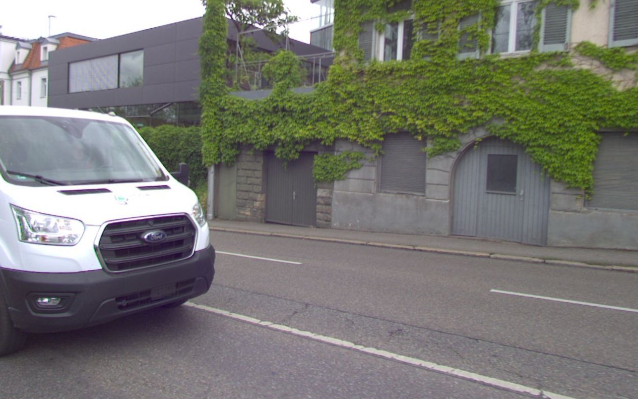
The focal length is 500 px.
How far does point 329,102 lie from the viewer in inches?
514

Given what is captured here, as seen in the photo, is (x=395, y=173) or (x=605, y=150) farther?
(x=395, y=173)

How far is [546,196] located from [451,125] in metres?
2.34

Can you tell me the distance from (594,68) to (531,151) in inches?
71.9

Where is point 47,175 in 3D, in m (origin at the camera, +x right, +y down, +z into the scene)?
(-2.82, -0.23, 4.95)

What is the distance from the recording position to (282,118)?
14.1 m

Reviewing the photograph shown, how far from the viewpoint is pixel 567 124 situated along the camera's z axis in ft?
33.4

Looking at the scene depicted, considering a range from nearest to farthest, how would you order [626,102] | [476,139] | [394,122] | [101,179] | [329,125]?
1. [101,179]
2. [626,102]
3. [476,139]
4. [394,122]
5. [329,125]

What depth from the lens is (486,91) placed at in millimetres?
10985

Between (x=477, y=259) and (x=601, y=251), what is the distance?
7.51 ft

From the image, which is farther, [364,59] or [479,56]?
[364,59]

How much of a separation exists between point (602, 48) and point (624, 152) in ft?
6.24

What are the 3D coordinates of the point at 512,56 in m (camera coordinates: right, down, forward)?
(3.96, -2.87, 10.71)

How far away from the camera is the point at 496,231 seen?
37.2ft

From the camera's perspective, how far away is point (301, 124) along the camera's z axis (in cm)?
1357

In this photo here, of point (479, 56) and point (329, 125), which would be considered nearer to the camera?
point (479, 56)

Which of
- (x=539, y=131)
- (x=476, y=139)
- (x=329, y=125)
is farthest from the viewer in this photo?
(x=329, y=125)

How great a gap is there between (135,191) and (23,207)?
1266 millimetres

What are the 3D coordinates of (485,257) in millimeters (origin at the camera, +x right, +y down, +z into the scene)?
(2986, 1001, 9633)

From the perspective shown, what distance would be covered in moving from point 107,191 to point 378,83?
8.71 m

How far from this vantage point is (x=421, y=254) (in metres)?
9.84

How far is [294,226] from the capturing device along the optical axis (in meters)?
14.0

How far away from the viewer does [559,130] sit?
403 inches
